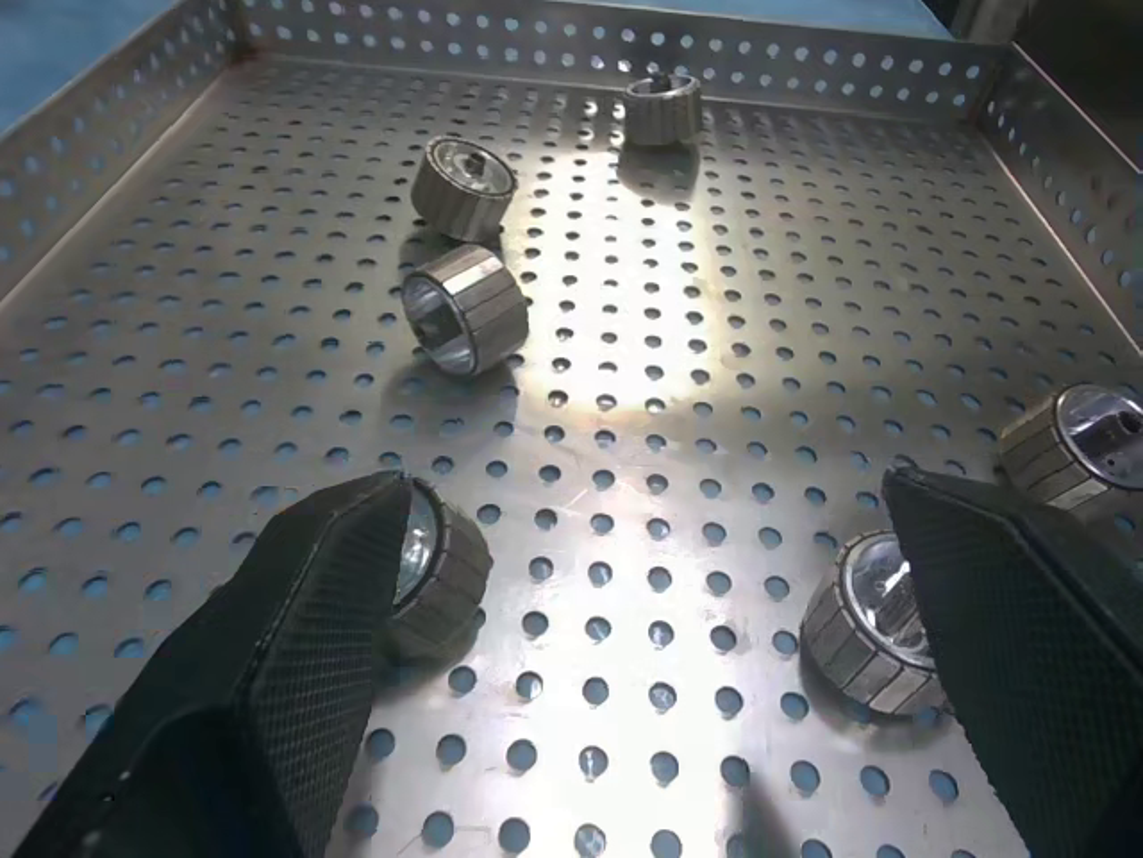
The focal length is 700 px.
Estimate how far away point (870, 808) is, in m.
0.14
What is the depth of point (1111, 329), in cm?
25.2
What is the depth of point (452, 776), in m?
0.14
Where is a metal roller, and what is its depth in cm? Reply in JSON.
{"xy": [467, 308], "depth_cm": 18.9}
